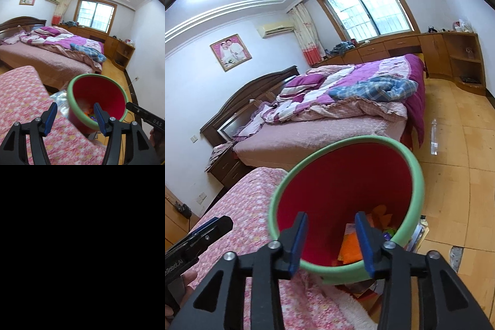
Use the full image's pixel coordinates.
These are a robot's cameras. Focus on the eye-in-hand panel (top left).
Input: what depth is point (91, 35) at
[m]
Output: about 2.476 m
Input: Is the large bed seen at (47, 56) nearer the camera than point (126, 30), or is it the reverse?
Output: the large bed seen at (47, 56)
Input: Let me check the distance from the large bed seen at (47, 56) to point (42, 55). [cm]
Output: about 4.9 cm
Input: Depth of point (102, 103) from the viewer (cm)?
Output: about 42.0 cm
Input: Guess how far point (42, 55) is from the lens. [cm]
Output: about 68.6 cm
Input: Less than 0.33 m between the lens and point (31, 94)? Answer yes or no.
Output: yes
